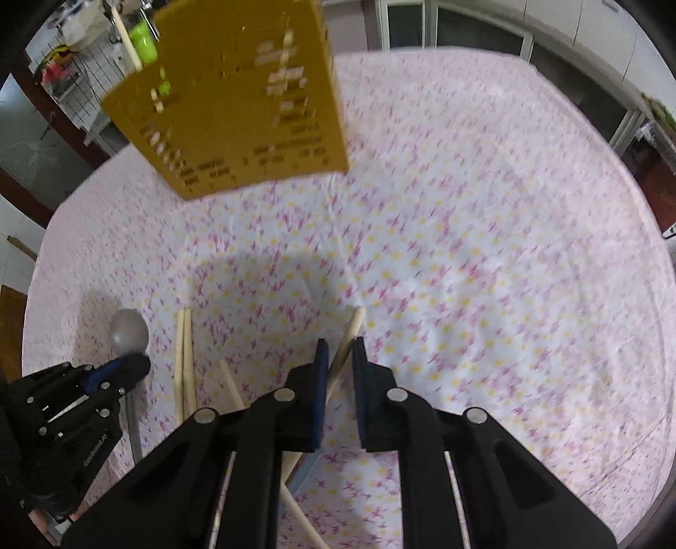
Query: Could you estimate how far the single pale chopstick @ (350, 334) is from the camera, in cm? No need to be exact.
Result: 14
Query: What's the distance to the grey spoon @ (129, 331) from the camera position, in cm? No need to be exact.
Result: 15
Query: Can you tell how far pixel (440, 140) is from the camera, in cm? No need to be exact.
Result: 18
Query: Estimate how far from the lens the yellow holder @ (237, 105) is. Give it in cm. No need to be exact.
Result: 12
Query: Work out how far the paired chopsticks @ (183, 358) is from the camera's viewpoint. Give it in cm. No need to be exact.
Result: 15
